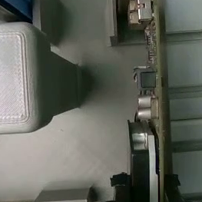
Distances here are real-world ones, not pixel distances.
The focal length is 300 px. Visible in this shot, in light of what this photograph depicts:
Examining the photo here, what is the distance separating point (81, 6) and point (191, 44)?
0.09m

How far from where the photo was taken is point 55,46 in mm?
219

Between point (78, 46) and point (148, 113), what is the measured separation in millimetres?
92

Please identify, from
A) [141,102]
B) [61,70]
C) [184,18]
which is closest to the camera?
[61,70]

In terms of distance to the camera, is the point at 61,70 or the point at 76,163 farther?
the point at 76,163

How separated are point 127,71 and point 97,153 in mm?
63

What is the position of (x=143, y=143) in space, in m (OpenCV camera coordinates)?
(0.020, 0.020, 0.142)

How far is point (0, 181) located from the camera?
9.00 inches

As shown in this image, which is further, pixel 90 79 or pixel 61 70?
pixel 90 79

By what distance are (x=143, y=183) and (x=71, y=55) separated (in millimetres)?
116

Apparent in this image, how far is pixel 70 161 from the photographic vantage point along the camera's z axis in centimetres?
22.5

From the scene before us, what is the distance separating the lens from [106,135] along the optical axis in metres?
0.22

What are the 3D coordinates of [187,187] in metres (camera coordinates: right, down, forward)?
(0.065, 0.065, 0.222)

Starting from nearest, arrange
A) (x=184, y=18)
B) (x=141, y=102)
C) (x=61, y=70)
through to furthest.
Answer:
(x=61, y=70)
(x=141, y=102)
(x=184, y=18)

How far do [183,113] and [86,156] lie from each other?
7.8 cm

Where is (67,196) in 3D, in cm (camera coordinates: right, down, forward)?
(-2.2, 6.5, 21.0)

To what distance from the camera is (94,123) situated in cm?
22.2

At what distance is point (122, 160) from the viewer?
0.728ft

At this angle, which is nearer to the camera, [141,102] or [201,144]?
[141,102]

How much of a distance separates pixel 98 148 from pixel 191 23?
0.12 meters

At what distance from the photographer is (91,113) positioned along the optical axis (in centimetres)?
22.2

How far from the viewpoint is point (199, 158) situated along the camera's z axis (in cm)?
22.1

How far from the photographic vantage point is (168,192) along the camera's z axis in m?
0.13
